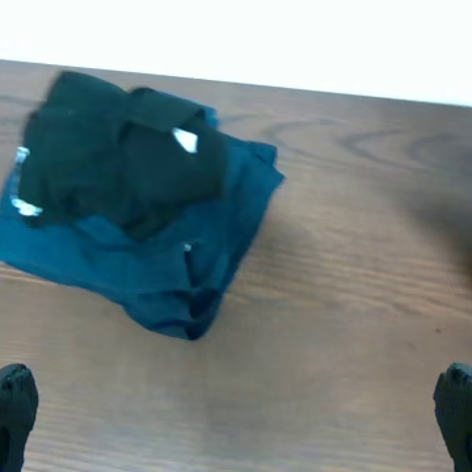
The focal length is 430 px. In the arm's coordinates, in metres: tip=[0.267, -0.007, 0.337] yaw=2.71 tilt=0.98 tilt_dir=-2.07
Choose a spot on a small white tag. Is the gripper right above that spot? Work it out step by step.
Small white tag: at (188, 139)
Spot straight below the gripper: (198, 457)
Error right in the picture ≈ -0.028 m
Error up in the picture ≈ 0.302 m
Picture right, in the arm's axes = (cos(yaw), sin(yaw)) = (cos(2.71), sin(2.71)) = (-0.908, 0.418)
Picture up, in the arm's axes = (-sin(yaw), cos(yaw)) = (-0.418, -0.908)
Move = error right * picture right + error up * picture up = -0.028 * (-0.908, 0.418) + 0.302 * (-0.418, -0.908) = (-0.101, -0.286) m
Target = tip + move = (0.267, -0.007) + (-0.101, -0.286) = (0.166, -0.293) m
Distance to move = sqrt((-0.101)^2 + (-0.286)^2) = 0.303 m
Lined up (within 0.02 m)? 0.303 >= 0.02, so no
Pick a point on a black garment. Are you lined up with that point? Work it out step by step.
Black garment: at (109, 165)
Spot straight below the gripper: (198, 457)
Error right in the picture ≈ -0.100 m
Error up in the picture ≈ 0.243 m
Picture right, in the arm's axes = (cos(yaw), sin(yaw)) = (cos(2.71), sin(2.71)) = (-0.908, 0.418)
Picture up, in the arm's axes = (-sin(yaw), cos(yaw)) = (-0.418, -0.908)
Move = error right * picture right + error up * picture up = -0.100 * (-0.908, 0.418) + 0.243 * (-0.418, -0.908) = (-0.011, -0.262) m
Target = tip + move = (0.267, -0.007) + (-0.011, -0.262) = (0.256, -0.269) m
Distance to move = sqrt((-0.011)^2 + (-0.262)^2) = 0.262 m
Lined up (within 0.02 m)? 0.262 >= 0.02, so no
